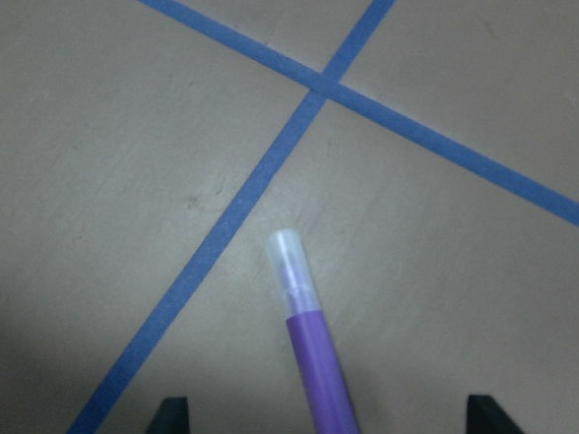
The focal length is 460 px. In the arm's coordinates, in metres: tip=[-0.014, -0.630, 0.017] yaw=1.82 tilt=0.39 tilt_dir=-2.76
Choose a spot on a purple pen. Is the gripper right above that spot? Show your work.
Purple pen: pixel (326, 390)
Going straight down, the gripper lands at: (329, 398)
Gap right in the image: about -0.001 m
Gap up in the image: about 0.002 m
Image right, in the arm's axes = (cos(yaw), sin(yaw)) = (cos(1.82), sin(1.82)) = (-0.247, 0.969)
Image up, in the arm's axes = (-sin(yaw), cos(yaw)) = (-0.969, -0.247)
Move = gap right * image right + gap up * image up = -0.001 * (-0.247, 0.969) + 0.002 * (-0.969, -0.247) = (-0.002, -0.001) m
New position = tip + move = (-0.014, -0.630) + (-0.002, -0.001) = (-0.016, -0.631) m
Length of the move = sqrt((-0.002)^2 + (-0.001)^2) = 0.002 m
Lined up (within 0.02 m)? 0.002 < 0.02, so yes
